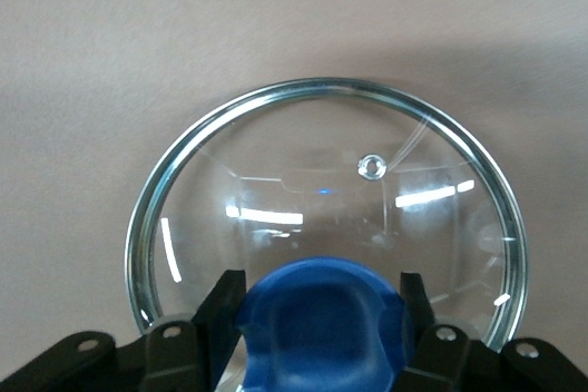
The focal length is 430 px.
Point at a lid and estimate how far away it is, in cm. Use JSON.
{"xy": [343, 168], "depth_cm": 19.4}
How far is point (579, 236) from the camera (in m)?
0.214
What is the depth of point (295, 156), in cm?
19.4
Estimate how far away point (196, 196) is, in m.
0.195
